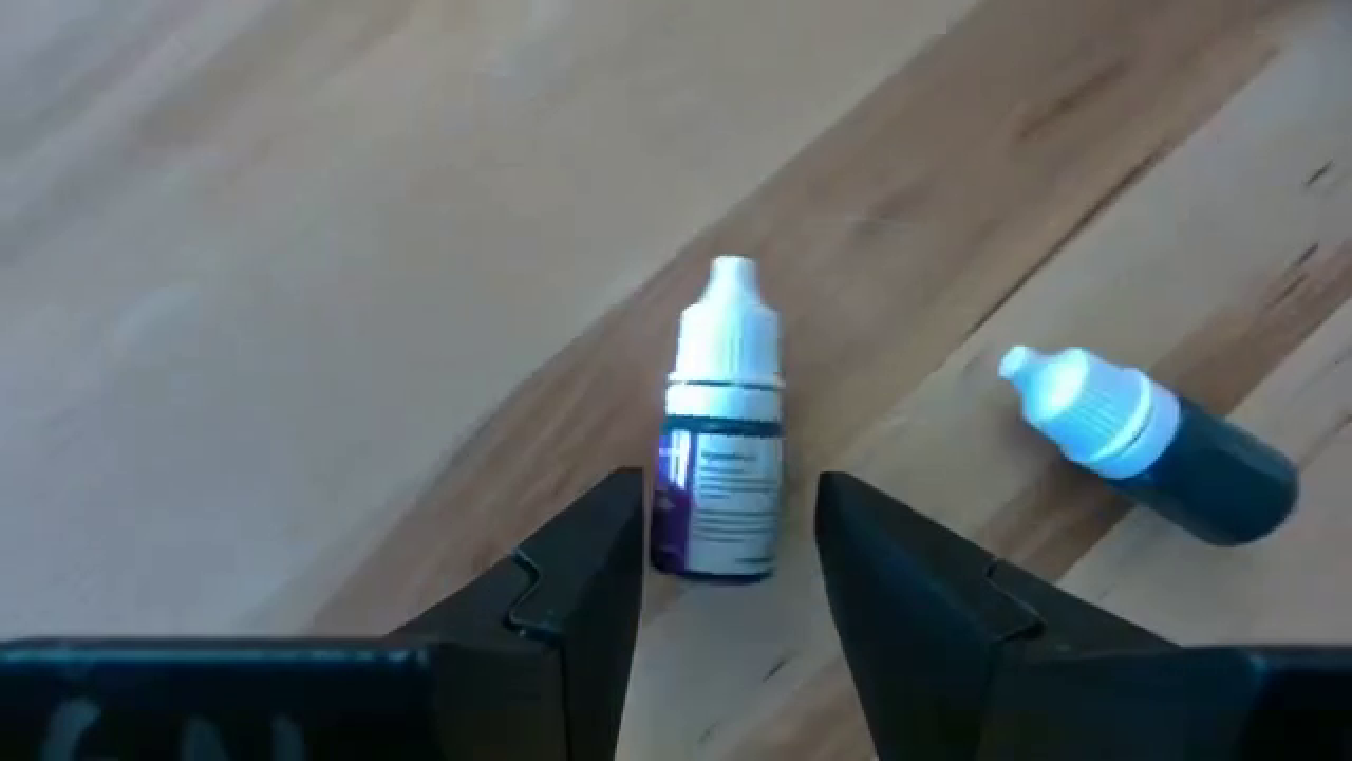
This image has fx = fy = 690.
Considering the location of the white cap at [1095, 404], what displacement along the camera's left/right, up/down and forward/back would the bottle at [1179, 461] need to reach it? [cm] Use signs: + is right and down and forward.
-1.4, -0.9, -0.1
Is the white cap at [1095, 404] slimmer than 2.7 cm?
yes
